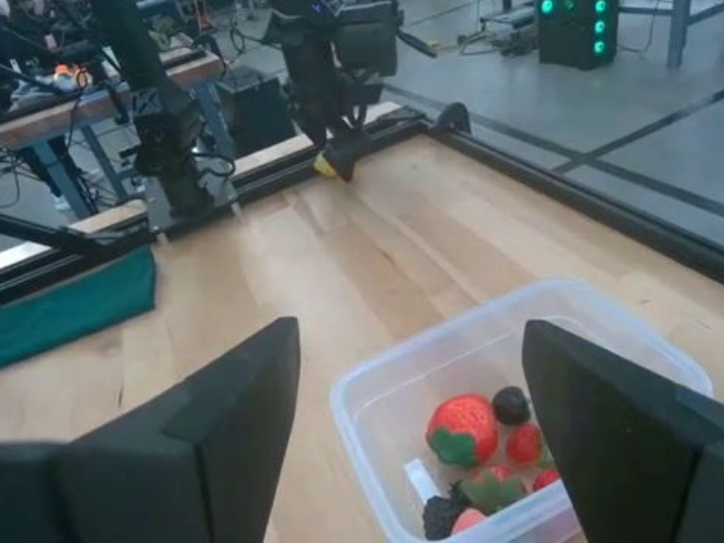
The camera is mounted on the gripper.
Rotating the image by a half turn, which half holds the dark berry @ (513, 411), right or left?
Left.

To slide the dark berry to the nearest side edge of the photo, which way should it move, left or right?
Right.

